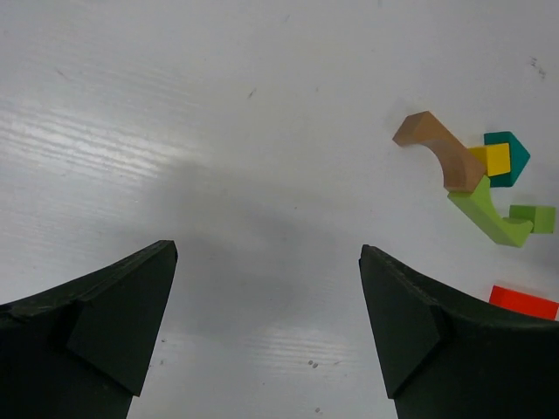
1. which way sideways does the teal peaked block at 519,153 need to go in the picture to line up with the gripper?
Left
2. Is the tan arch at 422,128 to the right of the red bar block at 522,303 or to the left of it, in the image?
Left
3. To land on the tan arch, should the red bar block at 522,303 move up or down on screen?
Up
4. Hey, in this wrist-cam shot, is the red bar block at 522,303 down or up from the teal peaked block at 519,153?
Down
